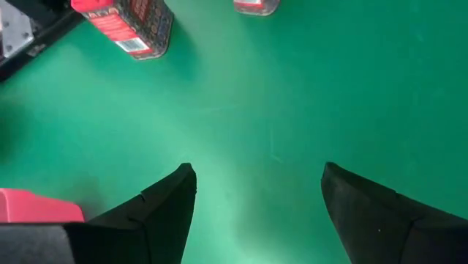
How far does the arm still need to advance before the fingertips are even with the pink packet seen at x=125, y=26 in cm? It's 14.2 cm.
teleop check: sideways distance from claw to the pink packet seen at x=125, y=26 in cm? It's 11.3 cm left.
Estimate the vertical offset, in the end effector's frame, from the end-effector axis to the pink packet seen at x=125, y=26. (in cm) That's 7.5 cm up, gripper frame.
